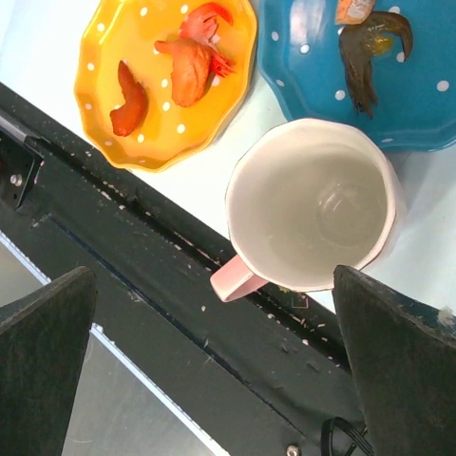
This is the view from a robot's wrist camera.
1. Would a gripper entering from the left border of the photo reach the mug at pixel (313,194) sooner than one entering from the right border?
no
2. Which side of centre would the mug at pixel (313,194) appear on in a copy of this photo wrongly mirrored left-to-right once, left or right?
left
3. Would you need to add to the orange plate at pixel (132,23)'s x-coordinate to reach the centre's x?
yes
